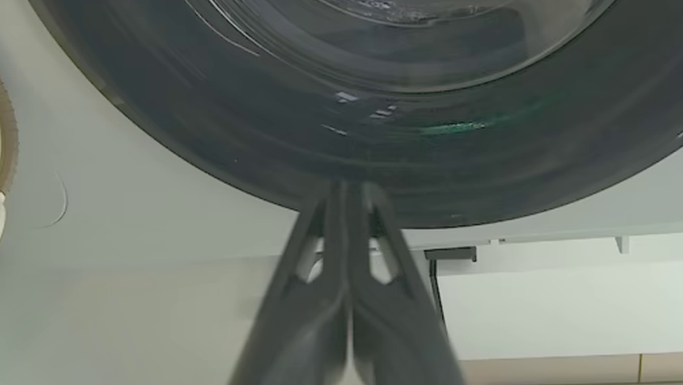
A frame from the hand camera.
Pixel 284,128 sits 40.5 centimeters from the camera.
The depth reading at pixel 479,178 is 39.5 centimeters.
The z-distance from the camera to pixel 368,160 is 40.5 centimeters.
